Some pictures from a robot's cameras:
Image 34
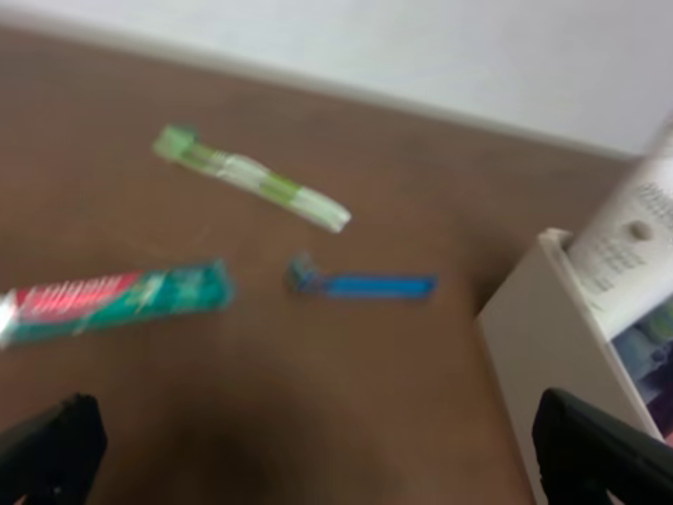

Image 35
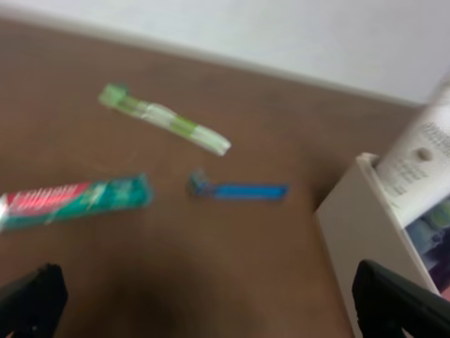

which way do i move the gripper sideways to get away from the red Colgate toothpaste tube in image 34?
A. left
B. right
B.

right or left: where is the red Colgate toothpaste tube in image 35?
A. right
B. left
B.

